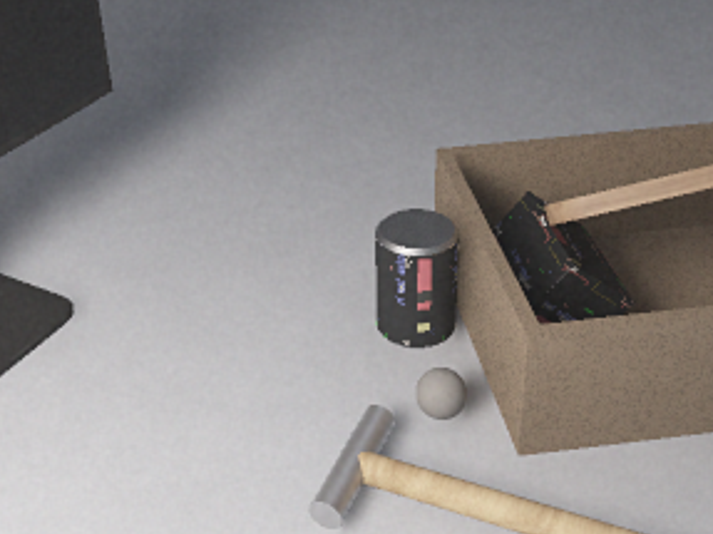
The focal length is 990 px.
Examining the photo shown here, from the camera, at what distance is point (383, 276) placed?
89.1 centimetres

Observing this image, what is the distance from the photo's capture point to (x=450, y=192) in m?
0.943

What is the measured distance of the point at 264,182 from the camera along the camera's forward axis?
117.8 centimetres

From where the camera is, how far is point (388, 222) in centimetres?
89.5

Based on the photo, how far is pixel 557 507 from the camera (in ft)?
2.427

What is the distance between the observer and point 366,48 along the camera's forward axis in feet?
4.960

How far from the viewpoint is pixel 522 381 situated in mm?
773

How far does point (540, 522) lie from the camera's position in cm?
73.1

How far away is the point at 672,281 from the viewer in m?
0.996
